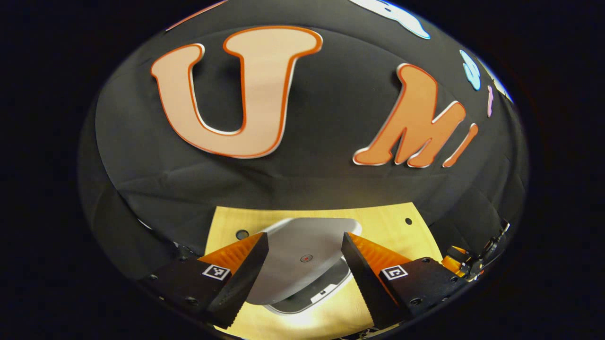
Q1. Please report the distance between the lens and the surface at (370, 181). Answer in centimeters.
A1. Around 48 cm

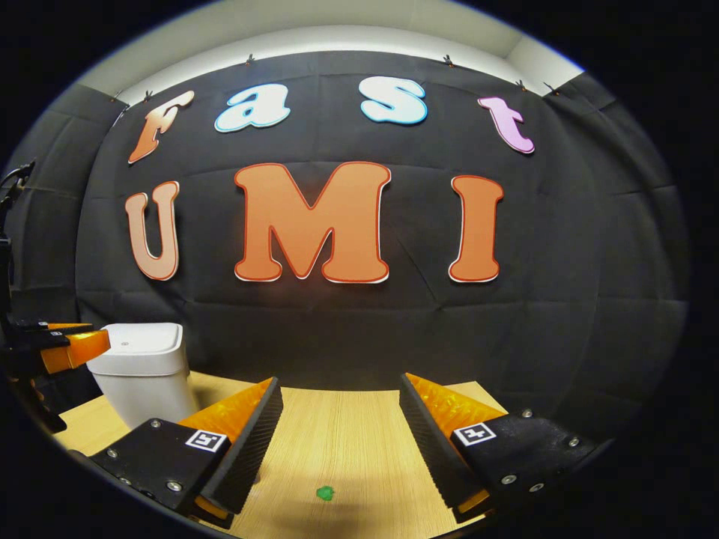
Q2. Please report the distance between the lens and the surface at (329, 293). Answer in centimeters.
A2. Around 54 cm

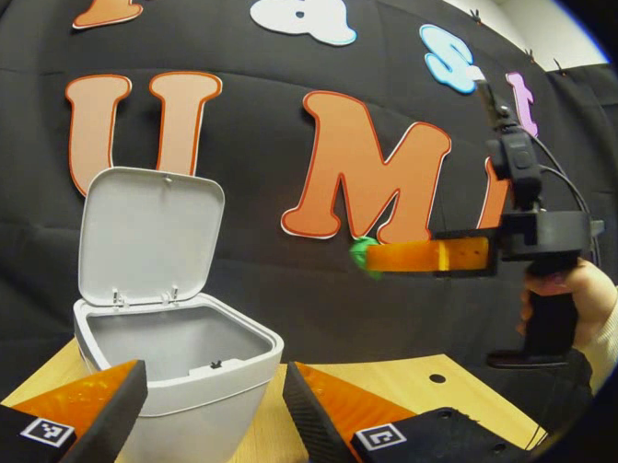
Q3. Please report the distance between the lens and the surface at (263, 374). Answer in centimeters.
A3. Around 29 cm

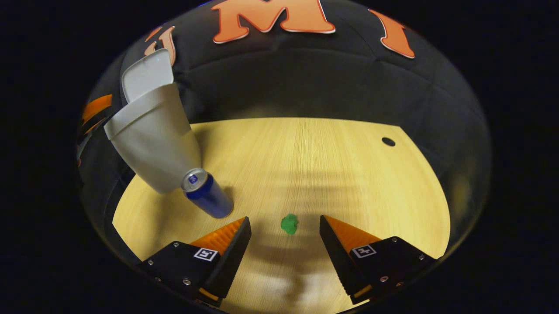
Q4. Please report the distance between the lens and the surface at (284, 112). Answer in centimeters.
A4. Around 47 cm

